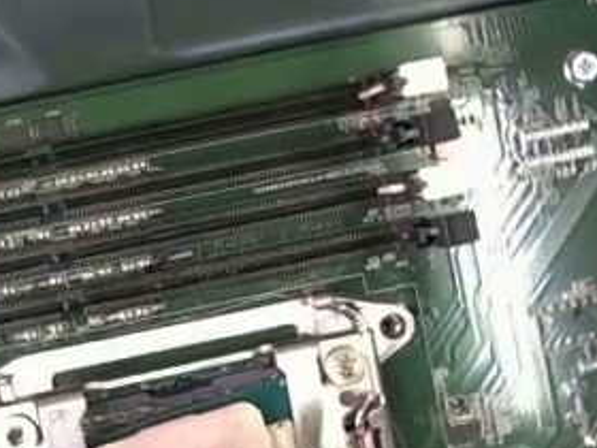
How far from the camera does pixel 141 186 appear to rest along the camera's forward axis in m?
0.176

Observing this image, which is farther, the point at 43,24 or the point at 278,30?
the point at 278,30

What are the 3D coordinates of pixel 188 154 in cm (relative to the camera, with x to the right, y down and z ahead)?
(-2.3, -1.5, 17.7)

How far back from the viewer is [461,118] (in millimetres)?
187

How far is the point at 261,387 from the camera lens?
6.91 inches

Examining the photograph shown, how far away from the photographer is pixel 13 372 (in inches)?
6.84

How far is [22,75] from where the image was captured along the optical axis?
16.1 centimetres

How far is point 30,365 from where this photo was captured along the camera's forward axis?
174mm

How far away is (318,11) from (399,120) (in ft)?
0.100

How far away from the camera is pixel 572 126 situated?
191mm

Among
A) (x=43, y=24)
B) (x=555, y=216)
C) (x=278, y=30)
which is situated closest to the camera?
(x=43, y=24)

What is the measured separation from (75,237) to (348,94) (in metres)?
0.065

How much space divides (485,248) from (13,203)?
0.101 m

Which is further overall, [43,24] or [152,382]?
[152,382]

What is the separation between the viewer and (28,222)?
6.82 inches

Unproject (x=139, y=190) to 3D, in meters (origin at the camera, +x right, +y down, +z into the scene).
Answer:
(-0.034, -0.007, 0.176)

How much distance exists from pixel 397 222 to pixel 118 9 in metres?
0.079

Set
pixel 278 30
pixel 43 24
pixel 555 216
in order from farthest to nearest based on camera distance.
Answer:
1. pixel 555 216
2. pixel 278 30
3. pixel 43 24

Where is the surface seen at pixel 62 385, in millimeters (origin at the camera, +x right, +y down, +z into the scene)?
(-50, 34, 174)

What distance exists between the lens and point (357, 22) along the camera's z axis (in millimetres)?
175

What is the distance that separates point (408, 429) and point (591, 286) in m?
0.051
